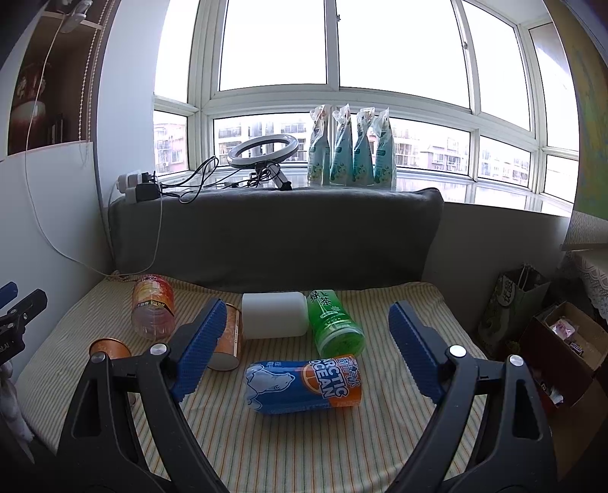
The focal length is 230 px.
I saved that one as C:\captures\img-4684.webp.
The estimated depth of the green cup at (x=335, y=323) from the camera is 0.291 meters.
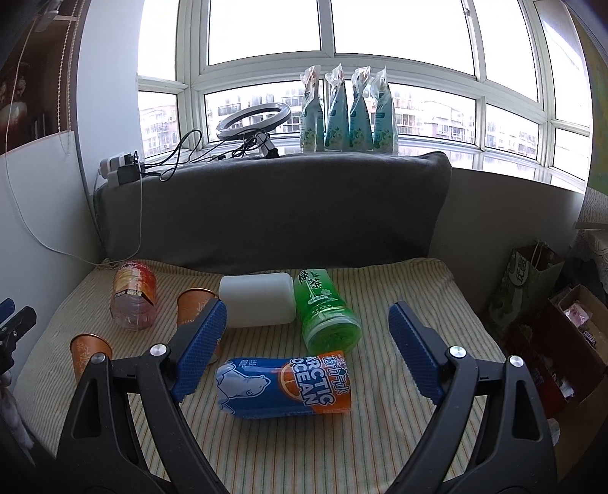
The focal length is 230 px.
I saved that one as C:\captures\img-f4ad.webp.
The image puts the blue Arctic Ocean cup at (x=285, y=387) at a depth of 0.170 meters.
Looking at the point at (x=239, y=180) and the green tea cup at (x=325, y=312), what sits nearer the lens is the green tea cup at (x=325, y=312).
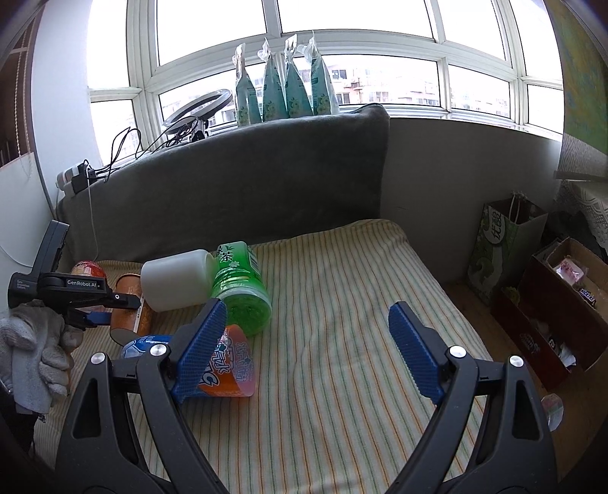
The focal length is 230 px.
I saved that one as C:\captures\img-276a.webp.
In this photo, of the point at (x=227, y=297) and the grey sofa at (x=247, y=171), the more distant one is the grey sofa at (x=247, y=171).
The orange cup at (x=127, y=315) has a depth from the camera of 0.211 meters.
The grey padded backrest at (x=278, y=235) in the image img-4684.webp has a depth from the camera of 0.474 meters.
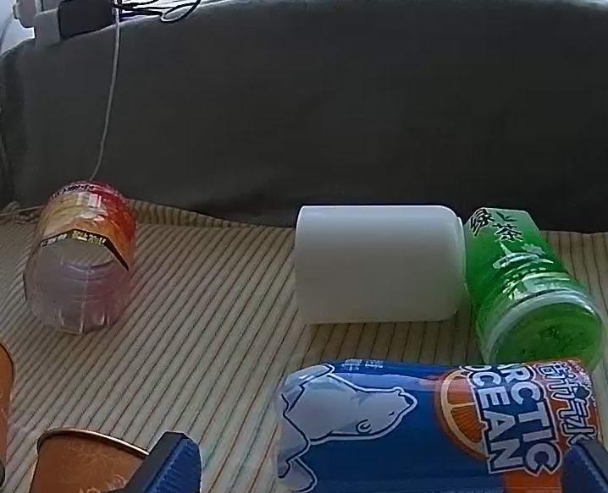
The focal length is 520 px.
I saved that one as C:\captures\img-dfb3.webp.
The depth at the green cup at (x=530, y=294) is 0.228 meters.
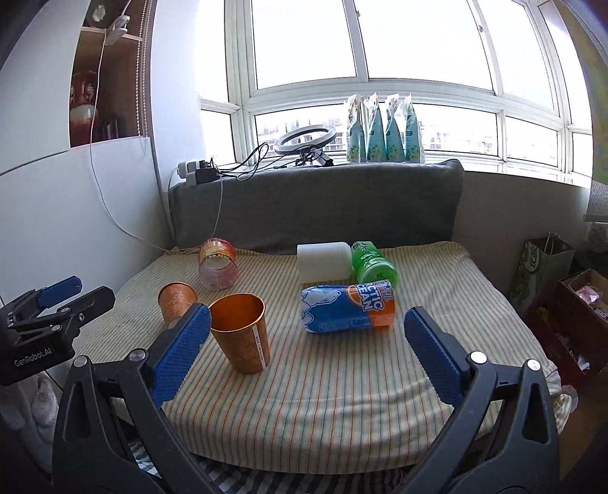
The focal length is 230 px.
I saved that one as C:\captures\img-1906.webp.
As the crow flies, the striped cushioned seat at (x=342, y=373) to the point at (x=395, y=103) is 0.710 meters.
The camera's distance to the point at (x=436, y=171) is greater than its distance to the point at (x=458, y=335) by 0.230 meters.
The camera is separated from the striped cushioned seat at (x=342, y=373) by 0.240 meters.
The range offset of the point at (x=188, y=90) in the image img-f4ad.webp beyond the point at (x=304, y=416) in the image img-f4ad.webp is 0.721 meters.
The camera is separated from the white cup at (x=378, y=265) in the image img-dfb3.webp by 0.285 meters.
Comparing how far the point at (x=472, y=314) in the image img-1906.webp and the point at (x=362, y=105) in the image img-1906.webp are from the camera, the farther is the point at (x=362, y=105) in the image img-1906.webp.
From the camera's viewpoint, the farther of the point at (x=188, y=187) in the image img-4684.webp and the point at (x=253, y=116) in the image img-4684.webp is the point at (x=253, y=116) in the image img-4684.webp.
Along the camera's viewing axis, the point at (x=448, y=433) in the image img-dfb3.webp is 0.172 meters out.
